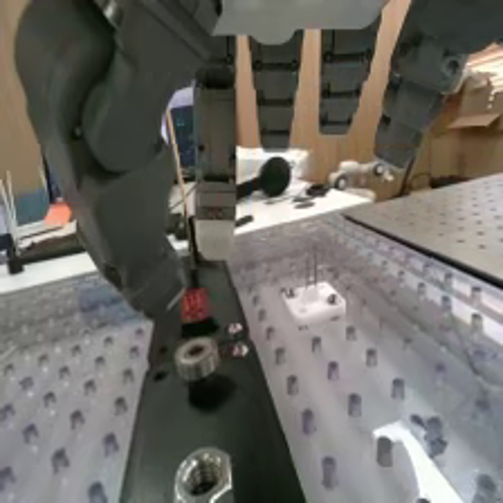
Applying a synthetic depth-of-field filter focused right near the lens, which would lose less detail, the bearing or the glossy hex nut @ (205, 477)?
The glossy hex nut.
If you pan a magnifier upward starting at the photo's bottom edge, which of the glossy hex nut @ (205, 477) or the bearing does it pass over first?
The glossy hex nut.
